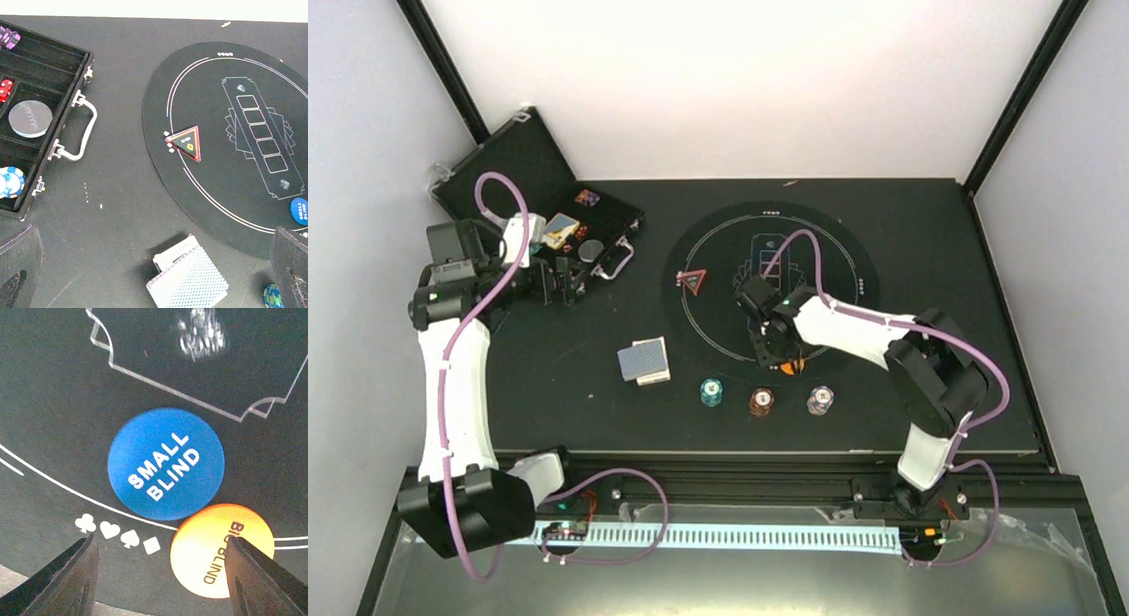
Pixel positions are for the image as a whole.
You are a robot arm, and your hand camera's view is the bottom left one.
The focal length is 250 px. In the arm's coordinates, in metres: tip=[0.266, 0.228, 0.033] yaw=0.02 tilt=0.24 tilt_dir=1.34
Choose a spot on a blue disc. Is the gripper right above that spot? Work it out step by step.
Blue disc: at (167, 464)
Spot straight below the gripper: (158, 524)
Offset right in the picture ≈ 0.004 m
Offset up in the picture ≈ 0.030 m
Picture right, in the arm's axes = (cos(yaw), sin(yaw)) = (cos(0.02), sin(0.02)) = (1.000, 0.020)
Picture up, in the arm's axes = (-sin(yaw), cos(yaw)) = (-0.020, 1.000)
Move = offset right × picture right + offset up × picture up = 0.004 × (1.000, 0.020) + 0.030 × (-0.020, 1.000) = (0.003, 0.030) m
Goal = tip + move = (0.266, 0.228) + (0.003, 0.030) = (0.269, 0.258) m
Length of the move = √(0.003² + 0.030²) = 0.030 m
Lined up (within 0.02 m)? 0.030 ≥ 0.02, so no
